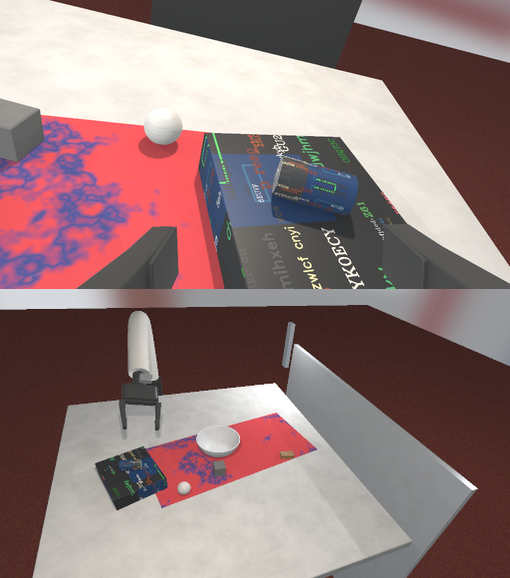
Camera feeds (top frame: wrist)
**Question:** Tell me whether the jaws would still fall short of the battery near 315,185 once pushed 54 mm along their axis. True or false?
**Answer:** True

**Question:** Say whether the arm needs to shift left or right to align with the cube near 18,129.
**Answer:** left

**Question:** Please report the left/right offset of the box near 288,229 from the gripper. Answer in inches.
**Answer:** 0.5 right

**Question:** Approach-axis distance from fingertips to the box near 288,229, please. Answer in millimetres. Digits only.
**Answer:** 100

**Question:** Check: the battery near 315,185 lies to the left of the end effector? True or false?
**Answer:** False

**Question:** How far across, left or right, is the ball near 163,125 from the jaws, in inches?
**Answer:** 4.1 left

